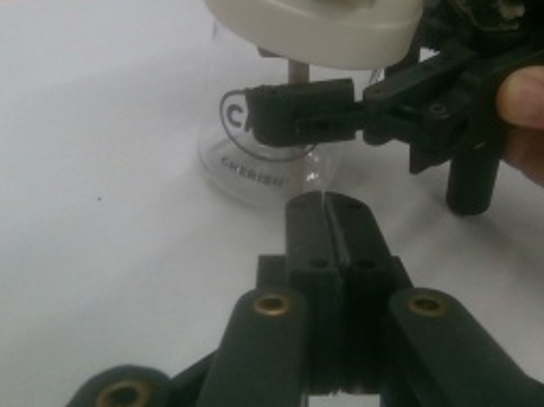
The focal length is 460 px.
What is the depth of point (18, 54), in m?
0.271
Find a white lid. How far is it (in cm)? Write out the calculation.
Location: (331, 24)
Edges: (210, 7), (421, 7)
Size in pixels = 421 - 210 = 211 px
True size ≈ 7.3 cm
Distance = focal length · true size / size in pixels = 460 · 7.3 / 211 = 15.9 cm
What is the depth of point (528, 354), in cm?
19.8
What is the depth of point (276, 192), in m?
0.207
